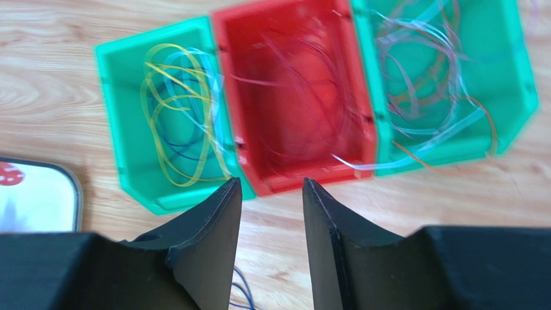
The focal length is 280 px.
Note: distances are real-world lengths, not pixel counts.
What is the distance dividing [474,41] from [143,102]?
34.2cm

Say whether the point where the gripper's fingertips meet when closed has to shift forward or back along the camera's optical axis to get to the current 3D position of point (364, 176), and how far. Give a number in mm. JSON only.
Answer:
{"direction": "forward", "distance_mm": 118}

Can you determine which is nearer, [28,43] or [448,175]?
[448,175]

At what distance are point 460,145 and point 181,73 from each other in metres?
0.301

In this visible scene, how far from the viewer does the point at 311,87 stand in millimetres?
311

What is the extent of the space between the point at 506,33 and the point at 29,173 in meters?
0.543

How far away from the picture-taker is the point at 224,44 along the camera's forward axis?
247 millimetres

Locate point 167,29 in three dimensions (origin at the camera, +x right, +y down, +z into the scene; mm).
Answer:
(-97, -115, 257)

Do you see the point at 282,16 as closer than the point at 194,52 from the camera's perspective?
Yes

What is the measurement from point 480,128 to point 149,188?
32.6 centimetres

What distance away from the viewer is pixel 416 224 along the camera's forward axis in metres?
0.301

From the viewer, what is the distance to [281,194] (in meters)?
0.322

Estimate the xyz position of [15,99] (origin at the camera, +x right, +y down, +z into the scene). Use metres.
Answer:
(-0.349, -0.074, 0.374)

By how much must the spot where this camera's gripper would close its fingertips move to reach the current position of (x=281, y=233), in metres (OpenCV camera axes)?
(0.012, 0.075, 0.173)

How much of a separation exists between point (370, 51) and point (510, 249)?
8.77 inches

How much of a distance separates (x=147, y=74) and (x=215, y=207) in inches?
10.43

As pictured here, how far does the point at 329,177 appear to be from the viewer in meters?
0.271

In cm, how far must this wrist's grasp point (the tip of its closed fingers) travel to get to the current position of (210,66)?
14.9

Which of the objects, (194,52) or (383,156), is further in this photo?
(194,52)

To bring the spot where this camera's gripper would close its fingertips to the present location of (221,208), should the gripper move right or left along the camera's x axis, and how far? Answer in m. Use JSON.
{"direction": "left", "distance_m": 0.018}

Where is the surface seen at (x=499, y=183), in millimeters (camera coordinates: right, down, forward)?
(239, 31, 287)

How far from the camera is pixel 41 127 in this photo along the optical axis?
369mm

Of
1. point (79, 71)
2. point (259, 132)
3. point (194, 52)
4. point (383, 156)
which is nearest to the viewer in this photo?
point (383, 156)

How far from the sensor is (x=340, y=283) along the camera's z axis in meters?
0.063

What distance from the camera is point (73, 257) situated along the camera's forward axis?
0.108ft

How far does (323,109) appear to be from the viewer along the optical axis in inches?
12.20

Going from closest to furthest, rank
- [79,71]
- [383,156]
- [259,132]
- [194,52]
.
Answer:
1. [383,156]
2. [194,52]
3. [259,132]
4. [79,71]
